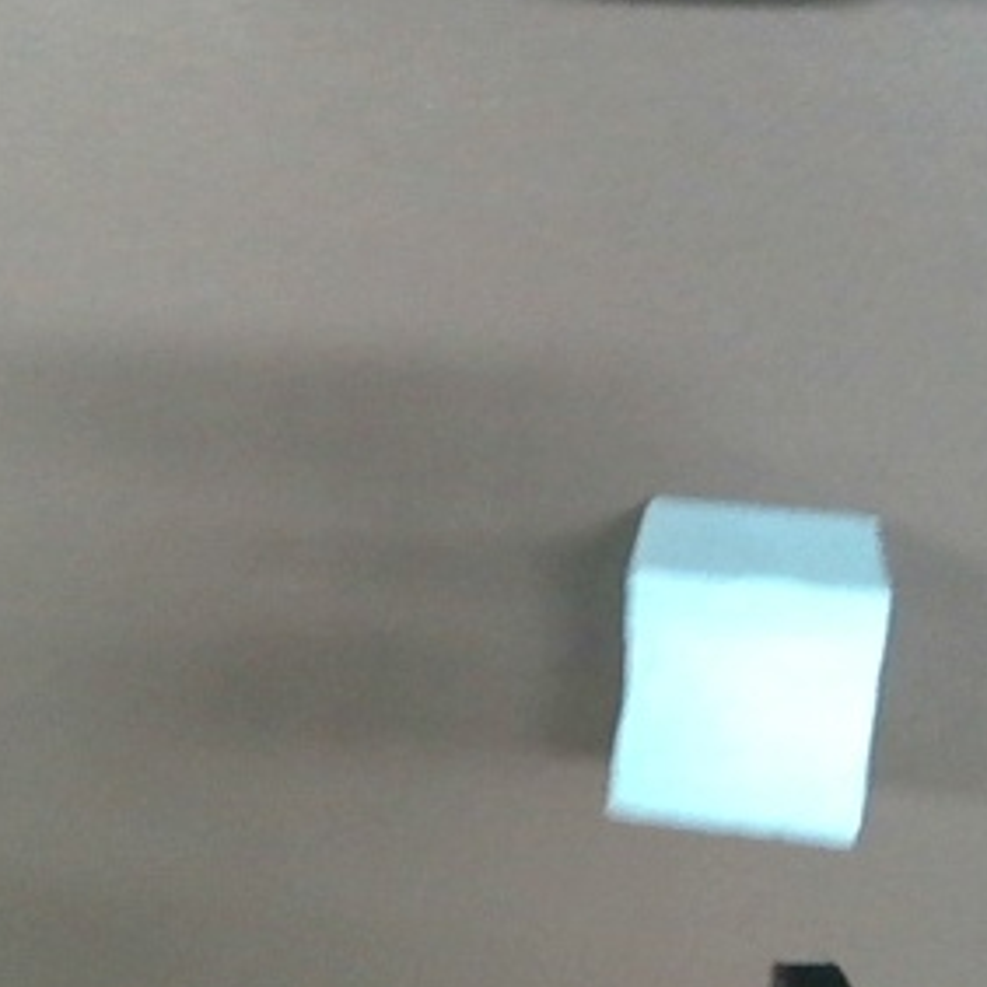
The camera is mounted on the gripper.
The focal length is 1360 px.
Mirror this picture across its vertical midline: is the blue block at <750, 670> now left or right of centre? Return JSON.
=> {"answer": "left"}
Which half of the frame is the better place to drop a tool that must not touch the blue block at <750, 670>, left or right? Return JSON.
=> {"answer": "left"}
